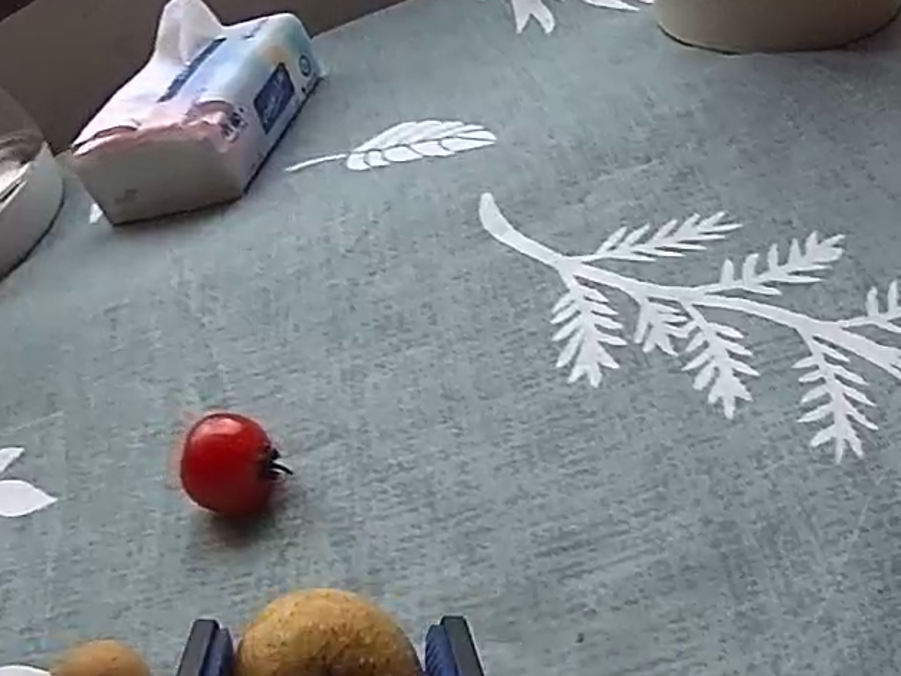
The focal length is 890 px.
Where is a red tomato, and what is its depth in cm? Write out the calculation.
Position in the image: (229, 466)
Opposite edges: (184, 437), (271, 489)
Size in pixels = √((271 - 184)² + (489 - 437)²) = 101 px
True size ≈ 3.0 cm
Distance from the camera = focal length × true size / size in pixels = 890 × 3.0 / 101 = 26.4 cm
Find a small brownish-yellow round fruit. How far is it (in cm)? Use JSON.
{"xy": [324, 668], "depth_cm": 11.2}
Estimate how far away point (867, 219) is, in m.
0.23
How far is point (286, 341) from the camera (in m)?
0.31
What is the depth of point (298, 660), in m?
0.11
